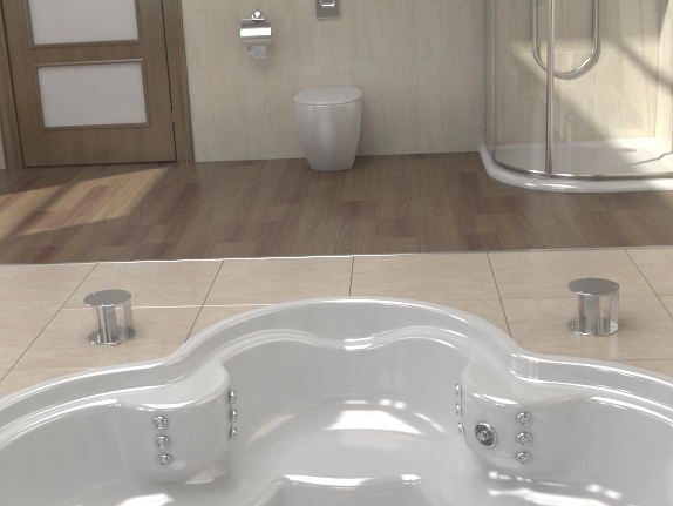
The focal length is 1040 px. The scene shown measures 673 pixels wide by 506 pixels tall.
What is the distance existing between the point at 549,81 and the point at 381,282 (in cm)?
148

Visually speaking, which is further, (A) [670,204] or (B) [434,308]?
(A) [670,204]

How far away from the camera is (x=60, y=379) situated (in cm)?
295

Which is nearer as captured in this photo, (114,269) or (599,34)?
(114,269)

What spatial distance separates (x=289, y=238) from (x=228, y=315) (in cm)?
84

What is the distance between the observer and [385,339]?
3.44 meters

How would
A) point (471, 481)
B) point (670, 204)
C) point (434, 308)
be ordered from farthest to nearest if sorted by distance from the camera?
point (670, 204), point (434, 308), point (471, 481)

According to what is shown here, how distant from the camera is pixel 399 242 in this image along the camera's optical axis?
411 centimetres

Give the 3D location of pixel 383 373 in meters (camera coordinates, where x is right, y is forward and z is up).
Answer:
(0.16, 3.47, -0.40)

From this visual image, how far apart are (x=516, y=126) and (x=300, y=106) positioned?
1.04m

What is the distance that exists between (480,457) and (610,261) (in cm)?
112

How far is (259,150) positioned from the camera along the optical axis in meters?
5.60

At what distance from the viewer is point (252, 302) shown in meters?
3.54

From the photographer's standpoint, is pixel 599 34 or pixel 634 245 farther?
pixel 599 34

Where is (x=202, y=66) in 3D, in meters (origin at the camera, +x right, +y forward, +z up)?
(-0.71, 5.47, 0.99)

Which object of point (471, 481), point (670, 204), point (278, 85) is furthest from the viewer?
point (278, 85)

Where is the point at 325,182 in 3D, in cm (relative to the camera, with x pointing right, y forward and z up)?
(-6, 507, 34)

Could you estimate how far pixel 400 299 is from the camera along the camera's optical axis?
3.45 m

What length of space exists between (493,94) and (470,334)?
2.06 metres

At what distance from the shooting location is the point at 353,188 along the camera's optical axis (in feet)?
16.2

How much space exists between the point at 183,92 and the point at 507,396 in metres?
3.16

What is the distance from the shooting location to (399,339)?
134 inches

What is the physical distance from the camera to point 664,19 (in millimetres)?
4450
